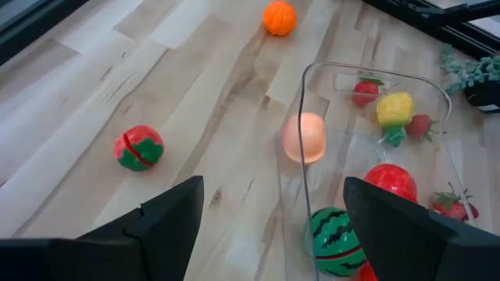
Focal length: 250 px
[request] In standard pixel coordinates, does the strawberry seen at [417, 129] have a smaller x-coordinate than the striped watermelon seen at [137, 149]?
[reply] No.
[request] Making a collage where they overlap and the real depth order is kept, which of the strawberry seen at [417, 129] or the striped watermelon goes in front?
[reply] The striped watermelon.
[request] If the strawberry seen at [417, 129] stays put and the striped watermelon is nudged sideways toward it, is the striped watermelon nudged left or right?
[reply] Right.
